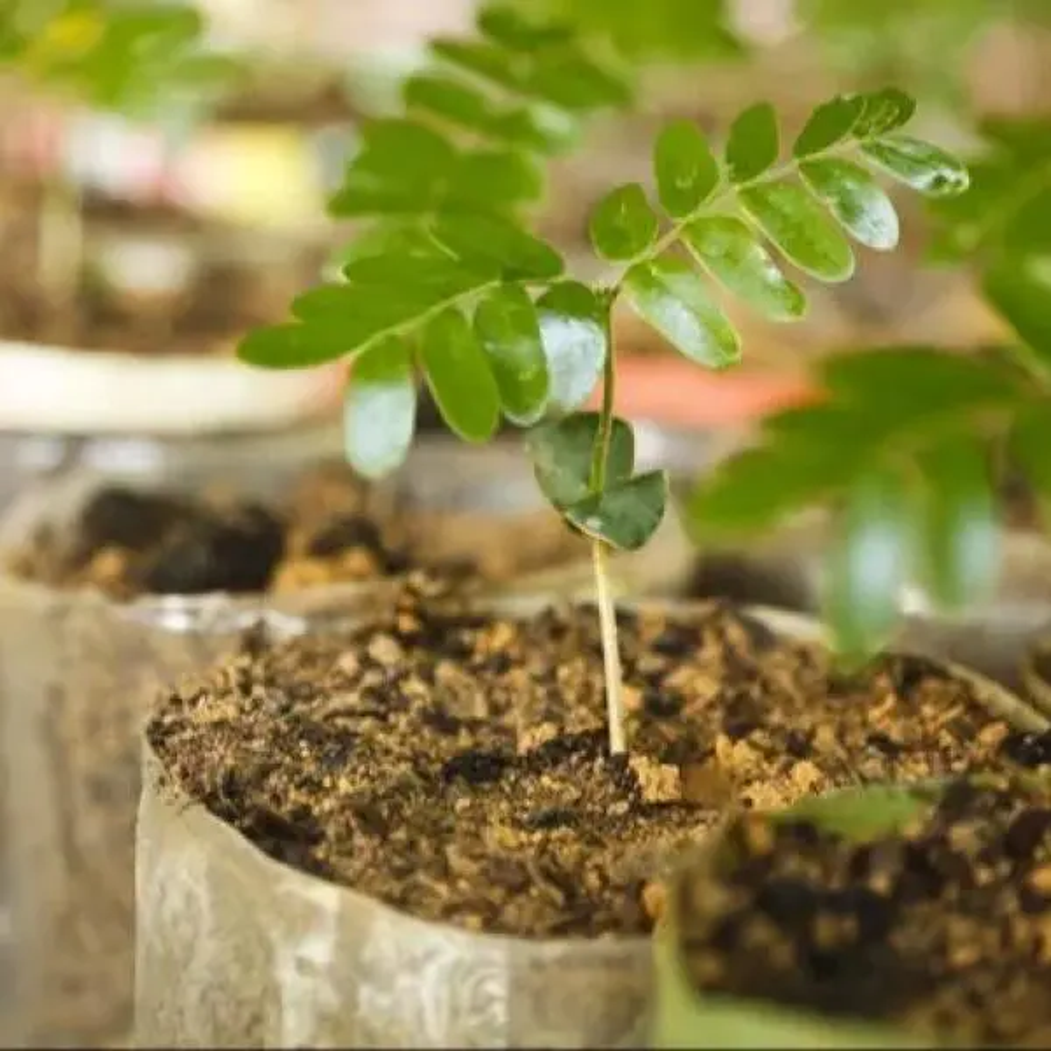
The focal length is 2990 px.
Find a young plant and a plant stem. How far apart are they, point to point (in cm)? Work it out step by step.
Young plant: pixel (556, 321), depth ≈ 37.1 cm
Plant stem: pixel (601, 559), depth ≈ 39.0 cm
Gap across the image ≈ 3.0 cm
Depth gap = 39.0 − 37.1 = 1.9 cm
Straight-line distance = √(gap across the image² + depth gap²) = √(3.0² + 1.9²) = 3.6 cm
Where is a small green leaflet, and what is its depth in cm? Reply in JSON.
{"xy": [869, 563], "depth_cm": 31.8}
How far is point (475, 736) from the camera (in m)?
0.41
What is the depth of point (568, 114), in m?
0.48
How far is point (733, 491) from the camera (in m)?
0.32
